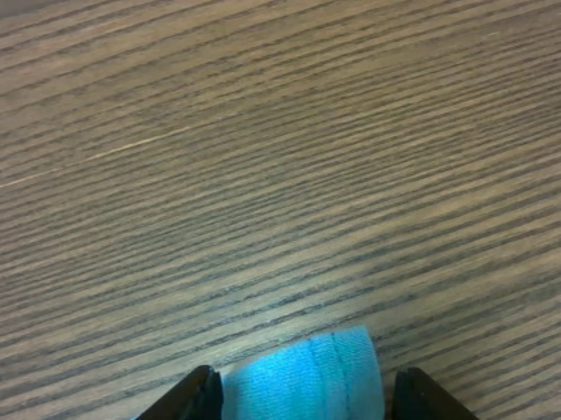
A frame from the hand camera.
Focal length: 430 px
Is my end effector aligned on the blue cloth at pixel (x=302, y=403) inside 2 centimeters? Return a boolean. true
